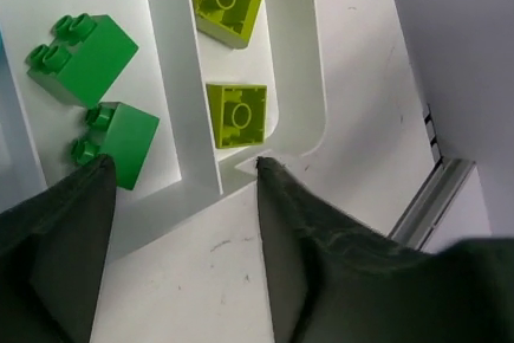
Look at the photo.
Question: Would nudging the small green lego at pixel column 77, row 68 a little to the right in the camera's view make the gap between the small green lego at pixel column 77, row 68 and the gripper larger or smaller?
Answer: smaller

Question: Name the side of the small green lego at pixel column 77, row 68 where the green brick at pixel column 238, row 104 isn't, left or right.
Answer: left

